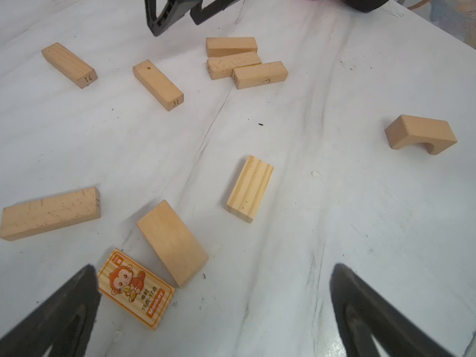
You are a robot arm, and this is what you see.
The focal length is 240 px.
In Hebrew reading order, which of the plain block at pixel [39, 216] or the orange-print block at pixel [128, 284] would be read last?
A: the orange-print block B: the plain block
B: the plain block
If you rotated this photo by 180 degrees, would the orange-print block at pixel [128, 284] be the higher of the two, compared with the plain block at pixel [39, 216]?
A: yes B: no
A: yes
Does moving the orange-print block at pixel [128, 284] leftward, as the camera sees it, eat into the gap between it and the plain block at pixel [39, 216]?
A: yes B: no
A: yes
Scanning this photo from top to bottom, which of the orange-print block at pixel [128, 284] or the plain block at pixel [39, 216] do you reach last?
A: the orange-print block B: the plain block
A: the orange-print block
